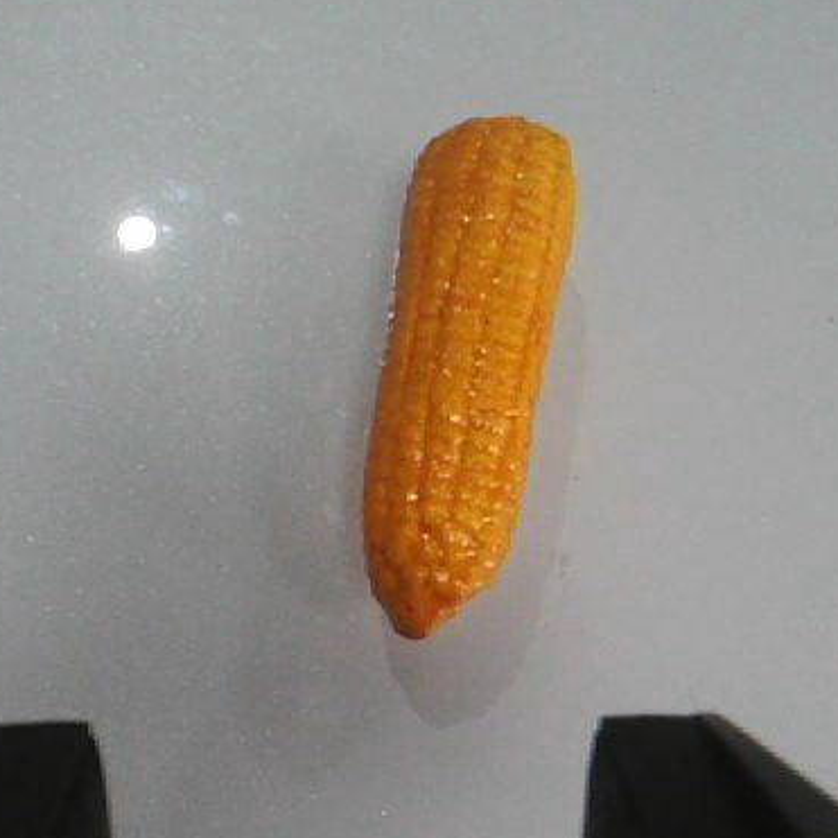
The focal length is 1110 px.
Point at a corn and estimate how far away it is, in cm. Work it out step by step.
Position in the image: (491, 195)
Edges: (419, 635), (506, 119)
Apparent size = sqrt((506 - 419)**2 + (635 - 119)**2) = 523 px
Physical size ~ 13.2 cm
Depth = focal length * physical size / apparent size = 1110 * 13.2 / 523 = 28.0 cm
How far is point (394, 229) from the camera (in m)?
0.324
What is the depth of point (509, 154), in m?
0.278
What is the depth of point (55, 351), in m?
0.312
